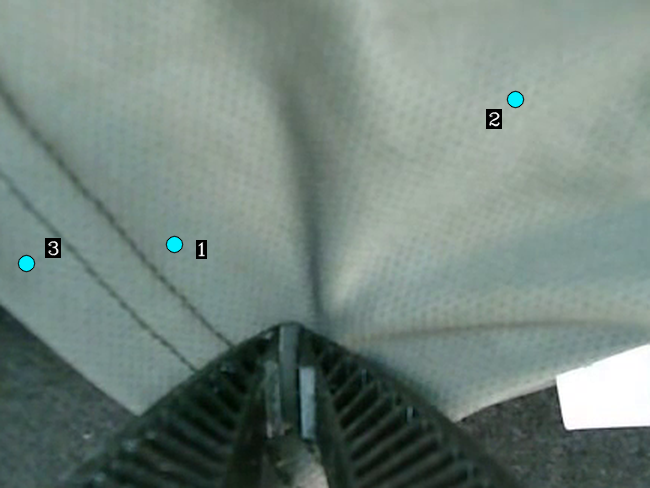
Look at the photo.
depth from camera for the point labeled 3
13.8 cm.
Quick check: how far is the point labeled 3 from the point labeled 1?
2.9 cm.
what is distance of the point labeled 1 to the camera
13.7 cm.
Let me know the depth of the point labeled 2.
12.4 cm.
